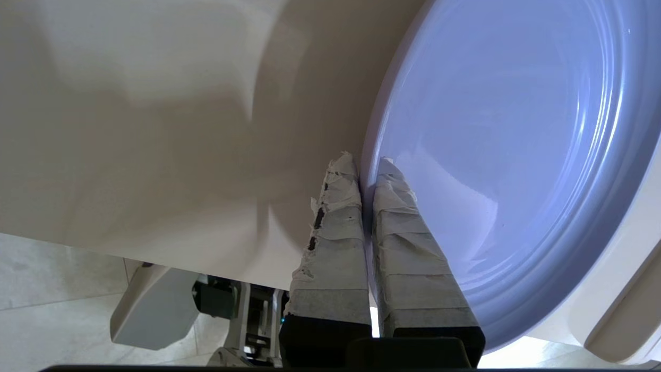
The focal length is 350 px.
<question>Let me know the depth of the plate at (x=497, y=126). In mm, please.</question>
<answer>Approx. 176 mm.</answer>
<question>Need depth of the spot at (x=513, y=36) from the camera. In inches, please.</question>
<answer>Approx. 6.2 in.</answer>
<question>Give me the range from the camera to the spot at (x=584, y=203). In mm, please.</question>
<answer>Approx. 208 mm.</answer>
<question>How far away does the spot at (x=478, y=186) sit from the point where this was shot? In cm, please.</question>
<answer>Approx. 18.7 cm.</answer>
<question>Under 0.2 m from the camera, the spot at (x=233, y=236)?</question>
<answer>Yes.</answer>
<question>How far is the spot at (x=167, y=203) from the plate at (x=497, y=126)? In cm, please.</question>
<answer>Approx. 15.9 cm.</answer>
